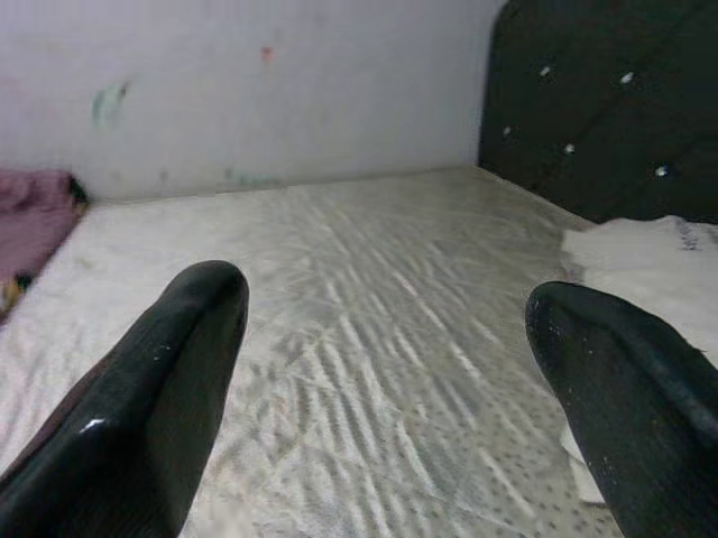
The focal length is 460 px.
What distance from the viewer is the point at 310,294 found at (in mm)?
841

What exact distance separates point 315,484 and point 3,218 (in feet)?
3.408

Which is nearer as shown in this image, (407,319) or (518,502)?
(518,502)

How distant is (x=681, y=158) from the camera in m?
0.902

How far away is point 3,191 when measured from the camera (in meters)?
1.091

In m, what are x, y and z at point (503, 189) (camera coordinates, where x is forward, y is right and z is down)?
(1.353, 0.416, -0.239)

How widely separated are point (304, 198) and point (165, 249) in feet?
1.363

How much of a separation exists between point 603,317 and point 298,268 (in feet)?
2.845

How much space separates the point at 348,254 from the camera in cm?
97.8

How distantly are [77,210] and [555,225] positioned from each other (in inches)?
47.45

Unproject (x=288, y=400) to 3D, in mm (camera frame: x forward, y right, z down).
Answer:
(609, -99, 175)

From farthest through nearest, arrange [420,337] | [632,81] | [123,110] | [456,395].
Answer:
[123,110] → [632,81] → [420,337] → [456,395]

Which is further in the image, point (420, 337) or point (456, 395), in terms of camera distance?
point (420, 337)

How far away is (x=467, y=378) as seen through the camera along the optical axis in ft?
2.117

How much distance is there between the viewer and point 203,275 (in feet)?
0.292

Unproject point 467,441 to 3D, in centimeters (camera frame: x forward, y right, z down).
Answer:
(54.7, 12.5, 20.6)

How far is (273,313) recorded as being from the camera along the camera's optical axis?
78.6 cm

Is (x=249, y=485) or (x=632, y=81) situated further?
(x=632, y=81)

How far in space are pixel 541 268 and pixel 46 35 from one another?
4.081 ft

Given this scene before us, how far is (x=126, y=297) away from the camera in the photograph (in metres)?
0.833

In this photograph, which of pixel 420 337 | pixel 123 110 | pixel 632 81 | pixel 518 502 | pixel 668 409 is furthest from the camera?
pixel 123 110

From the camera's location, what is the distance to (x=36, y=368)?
670 millimetres

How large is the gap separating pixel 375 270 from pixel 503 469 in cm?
48.2
